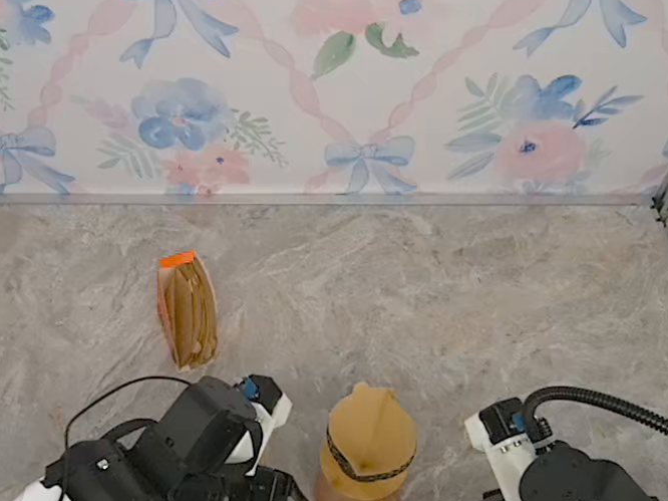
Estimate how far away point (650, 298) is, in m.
1.128
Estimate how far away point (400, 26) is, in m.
1.054
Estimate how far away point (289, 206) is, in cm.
124.1
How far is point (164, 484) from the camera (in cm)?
58.8
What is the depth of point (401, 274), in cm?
115.4
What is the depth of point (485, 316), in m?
1.112
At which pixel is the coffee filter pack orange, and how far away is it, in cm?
(185, 294), 101.6 cm
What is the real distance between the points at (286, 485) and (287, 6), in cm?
65.6
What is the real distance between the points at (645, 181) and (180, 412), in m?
1.020
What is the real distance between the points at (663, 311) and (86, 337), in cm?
84.8
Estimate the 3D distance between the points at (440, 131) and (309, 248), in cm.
28.0
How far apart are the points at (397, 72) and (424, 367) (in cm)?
43.5
